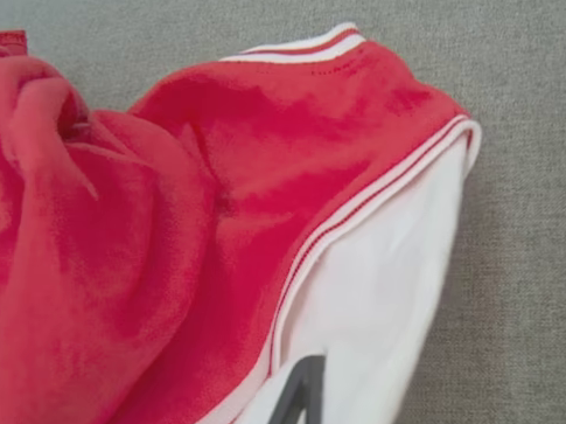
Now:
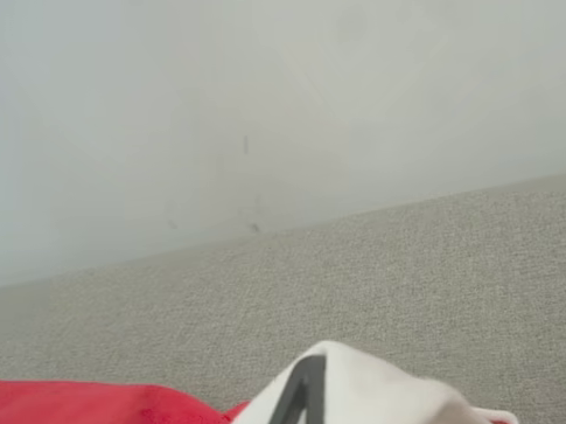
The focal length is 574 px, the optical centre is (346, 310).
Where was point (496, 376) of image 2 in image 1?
[512, 3]
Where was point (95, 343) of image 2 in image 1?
[74, 16]
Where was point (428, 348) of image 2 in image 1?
out of view
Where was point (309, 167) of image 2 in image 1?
out of view
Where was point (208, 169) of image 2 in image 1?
out of view
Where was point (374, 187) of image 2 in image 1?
out of view
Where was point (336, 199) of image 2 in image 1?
out of view
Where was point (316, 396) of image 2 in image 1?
on the gripper
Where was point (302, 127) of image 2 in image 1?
out of view
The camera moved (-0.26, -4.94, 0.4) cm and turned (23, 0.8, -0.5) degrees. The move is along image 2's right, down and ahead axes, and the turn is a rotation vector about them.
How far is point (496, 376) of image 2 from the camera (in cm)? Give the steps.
In image 1: (512, 3)
Lens distortion: small
Corrected for the turn = (512, 3) rotated by (-23, -0.8, 0.5) degrees = (486, 260)
Disparity in y = 260 - 376 = -116 px
Pixels from centre = 260 - 310 = -50 px
Depth = (focal length * move down - pixels from centre * move ahead) / disparity = (574 * (-4.94) - (-50) * 0.4) / (-116) = (-2835.56 - (-20)) / (-116) = -2815.56 / (-116) = 24.3 cm
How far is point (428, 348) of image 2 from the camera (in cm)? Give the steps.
In image 1: out of view, so can't triangulate
Estimated depth: about 26.0 cm
